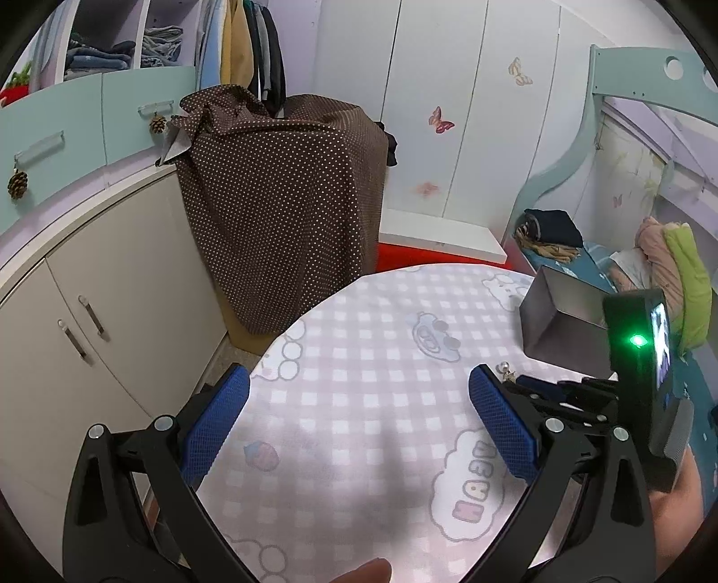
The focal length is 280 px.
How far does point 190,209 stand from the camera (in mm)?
647

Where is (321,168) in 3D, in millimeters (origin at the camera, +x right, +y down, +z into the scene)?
(-81, -253, 541)

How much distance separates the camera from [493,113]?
0.99m

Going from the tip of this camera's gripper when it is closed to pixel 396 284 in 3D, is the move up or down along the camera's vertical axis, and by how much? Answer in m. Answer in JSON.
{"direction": "up", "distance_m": 0.040}

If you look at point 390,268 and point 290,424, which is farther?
point 390,268

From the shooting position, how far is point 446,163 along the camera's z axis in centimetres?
119.3

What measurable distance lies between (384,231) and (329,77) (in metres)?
0.78

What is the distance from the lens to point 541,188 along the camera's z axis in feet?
3.74

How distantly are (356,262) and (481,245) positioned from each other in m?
0.76

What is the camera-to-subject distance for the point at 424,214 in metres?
1.35

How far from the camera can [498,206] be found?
127.3cm

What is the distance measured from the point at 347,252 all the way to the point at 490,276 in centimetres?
36.0

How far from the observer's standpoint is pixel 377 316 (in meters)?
0.28

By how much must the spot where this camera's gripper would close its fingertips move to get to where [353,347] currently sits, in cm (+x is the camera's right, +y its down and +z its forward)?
(-0.5, 1.9, 11.8)

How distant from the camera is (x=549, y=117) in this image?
3.025 ft

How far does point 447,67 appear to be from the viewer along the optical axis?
895mm

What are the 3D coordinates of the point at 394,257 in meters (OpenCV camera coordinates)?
(0.145, -0.130, 1.138)

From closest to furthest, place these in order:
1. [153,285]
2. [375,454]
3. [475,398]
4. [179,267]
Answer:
[475,398]
[375,454]
[153,285]
[179,267]

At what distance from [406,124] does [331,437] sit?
4.231ft

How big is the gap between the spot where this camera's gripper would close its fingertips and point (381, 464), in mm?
96

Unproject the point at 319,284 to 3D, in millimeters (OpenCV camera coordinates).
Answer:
(-101, -9, 688)

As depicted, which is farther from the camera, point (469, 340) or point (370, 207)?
point (370, 207)

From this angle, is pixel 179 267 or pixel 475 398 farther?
pixel 179 267

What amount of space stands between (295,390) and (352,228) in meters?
0.46

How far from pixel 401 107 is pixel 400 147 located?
0.20 meters

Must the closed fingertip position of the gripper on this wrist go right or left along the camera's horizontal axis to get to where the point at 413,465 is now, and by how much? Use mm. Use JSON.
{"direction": "right", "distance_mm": 38}

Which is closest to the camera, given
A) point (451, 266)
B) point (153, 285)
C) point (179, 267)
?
point (451, 266)
